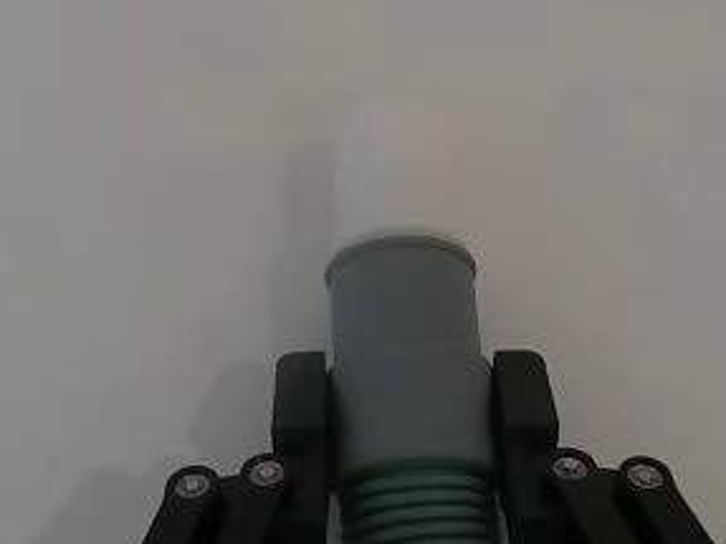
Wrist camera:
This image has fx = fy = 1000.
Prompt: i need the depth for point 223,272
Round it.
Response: about 20 cm

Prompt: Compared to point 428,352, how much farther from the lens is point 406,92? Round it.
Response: about 6 cm

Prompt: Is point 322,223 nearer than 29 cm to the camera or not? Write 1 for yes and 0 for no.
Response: 1

